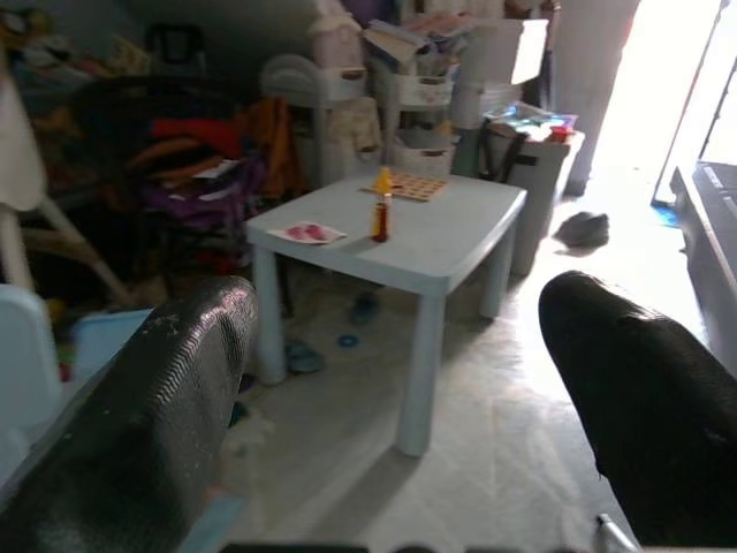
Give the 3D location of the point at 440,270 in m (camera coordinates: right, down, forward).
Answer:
(0.136, -0.014, 0.909)

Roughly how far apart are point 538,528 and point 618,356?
102.2 centimetres

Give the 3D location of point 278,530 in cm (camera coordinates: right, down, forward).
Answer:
(-17.5, 48.3, 89.2)

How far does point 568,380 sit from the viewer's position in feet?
0.30

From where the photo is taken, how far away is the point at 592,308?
83mm

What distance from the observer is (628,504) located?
0.245ft

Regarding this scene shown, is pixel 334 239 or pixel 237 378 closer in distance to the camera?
pixel 237 378

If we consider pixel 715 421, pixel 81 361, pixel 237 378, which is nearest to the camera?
pixel 715 421

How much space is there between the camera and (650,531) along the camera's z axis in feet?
0.23

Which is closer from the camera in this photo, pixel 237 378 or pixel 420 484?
pixel 237 378

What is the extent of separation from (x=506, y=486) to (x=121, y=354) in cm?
108.5

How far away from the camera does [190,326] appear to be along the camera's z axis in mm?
74

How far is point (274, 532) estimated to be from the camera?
0.89 meters

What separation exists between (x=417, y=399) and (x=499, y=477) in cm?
25.5

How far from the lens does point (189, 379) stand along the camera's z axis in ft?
0.23

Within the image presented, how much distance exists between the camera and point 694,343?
7.1 centimetres

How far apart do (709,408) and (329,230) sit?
39.33 inches
